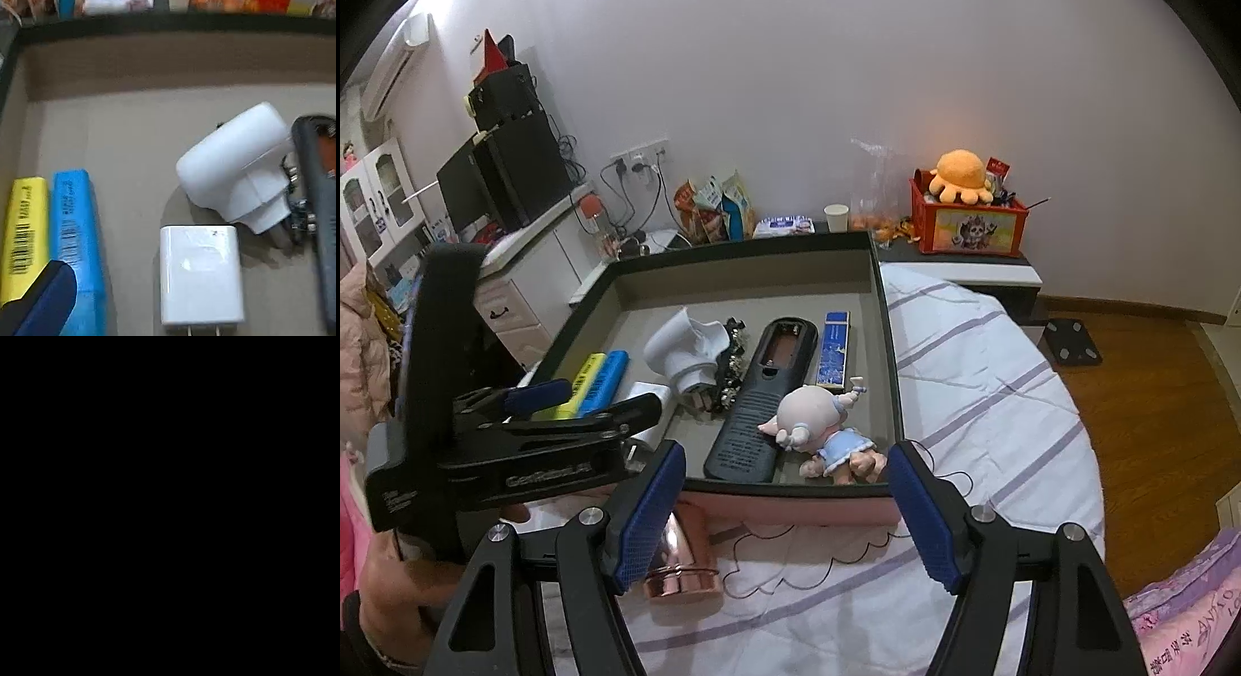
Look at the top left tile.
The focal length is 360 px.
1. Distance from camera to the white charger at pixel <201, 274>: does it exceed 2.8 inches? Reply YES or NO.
YES
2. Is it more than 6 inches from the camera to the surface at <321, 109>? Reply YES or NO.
YES
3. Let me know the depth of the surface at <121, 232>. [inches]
7.4 inches
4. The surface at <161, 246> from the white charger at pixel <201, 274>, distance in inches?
0.9 inches
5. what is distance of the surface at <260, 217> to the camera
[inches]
6.4 inches
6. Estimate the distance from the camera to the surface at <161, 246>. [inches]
6.4 inches
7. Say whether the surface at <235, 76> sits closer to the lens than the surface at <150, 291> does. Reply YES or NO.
NO
